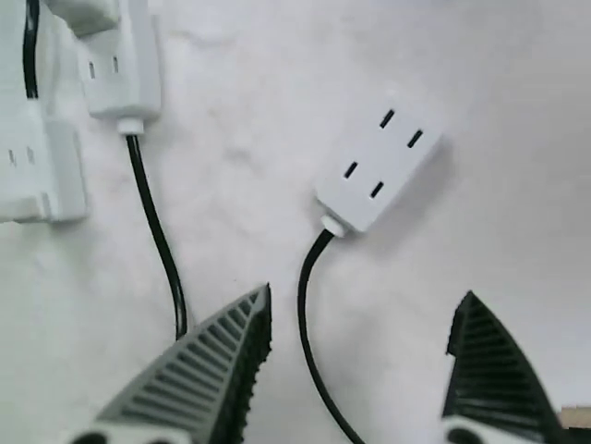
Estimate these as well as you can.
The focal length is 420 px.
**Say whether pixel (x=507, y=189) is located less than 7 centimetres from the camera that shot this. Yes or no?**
No

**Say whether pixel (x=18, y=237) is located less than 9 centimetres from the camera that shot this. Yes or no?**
No

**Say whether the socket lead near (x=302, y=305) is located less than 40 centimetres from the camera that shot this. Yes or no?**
Yes

